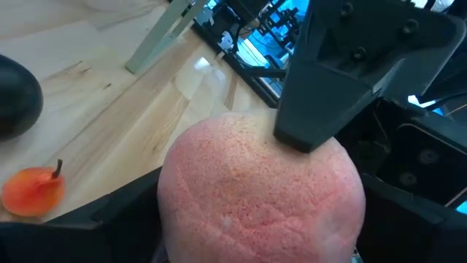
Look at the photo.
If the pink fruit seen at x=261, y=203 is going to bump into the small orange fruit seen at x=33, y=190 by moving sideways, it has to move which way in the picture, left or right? left
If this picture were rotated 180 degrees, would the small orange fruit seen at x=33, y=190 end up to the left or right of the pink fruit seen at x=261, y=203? right
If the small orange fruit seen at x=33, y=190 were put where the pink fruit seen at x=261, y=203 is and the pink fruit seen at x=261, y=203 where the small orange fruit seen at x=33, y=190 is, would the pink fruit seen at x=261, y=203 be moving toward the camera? no
